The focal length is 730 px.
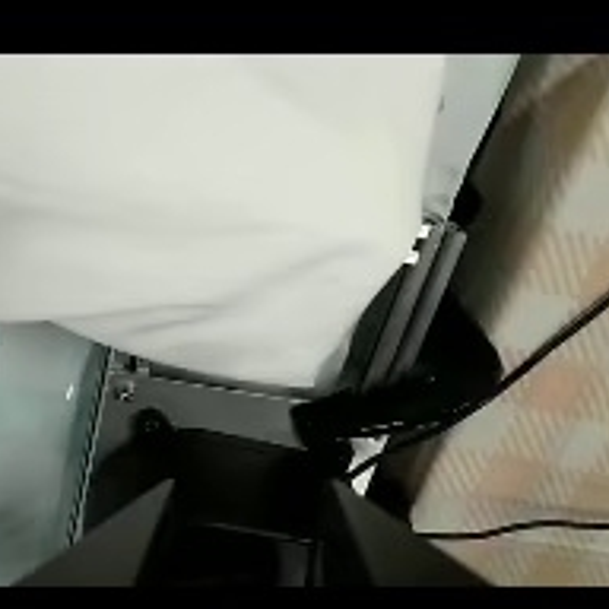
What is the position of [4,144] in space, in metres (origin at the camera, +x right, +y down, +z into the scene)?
(-0.100, -0.053, 0.239)

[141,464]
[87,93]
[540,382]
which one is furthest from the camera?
[540,382]

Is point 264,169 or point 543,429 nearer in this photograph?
point 264,169

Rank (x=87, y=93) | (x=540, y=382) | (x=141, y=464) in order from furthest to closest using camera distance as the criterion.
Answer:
(x=540, y=382), (x=141, y=464), (x=87, y=93)

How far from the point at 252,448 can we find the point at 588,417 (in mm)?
245

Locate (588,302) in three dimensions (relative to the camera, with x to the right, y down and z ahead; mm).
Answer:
(170, 0, 455)

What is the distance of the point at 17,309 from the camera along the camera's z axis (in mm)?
266

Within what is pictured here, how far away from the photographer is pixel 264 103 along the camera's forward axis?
0.26 meters

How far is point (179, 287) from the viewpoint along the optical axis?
0.27 metres

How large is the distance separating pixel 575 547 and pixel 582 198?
259 millimetres

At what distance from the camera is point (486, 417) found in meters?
0.47

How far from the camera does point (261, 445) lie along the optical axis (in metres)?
0.37

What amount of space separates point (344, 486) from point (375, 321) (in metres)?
0.18

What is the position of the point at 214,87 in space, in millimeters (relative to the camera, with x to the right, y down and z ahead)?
(-32, -75, 257)

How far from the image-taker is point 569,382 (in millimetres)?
475

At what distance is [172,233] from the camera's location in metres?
0.26

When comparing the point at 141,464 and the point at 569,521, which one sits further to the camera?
the point at 569,521

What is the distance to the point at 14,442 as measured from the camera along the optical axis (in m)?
0.37

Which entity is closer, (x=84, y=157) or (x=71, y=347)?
(x=84, y=157)

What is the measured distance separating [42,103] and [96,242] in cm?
5.0

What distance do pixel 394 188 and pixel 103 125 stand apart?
0.11 m

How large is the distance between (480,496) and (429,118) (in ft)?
0.97

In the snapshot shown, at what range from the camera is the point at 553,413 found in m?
0.48
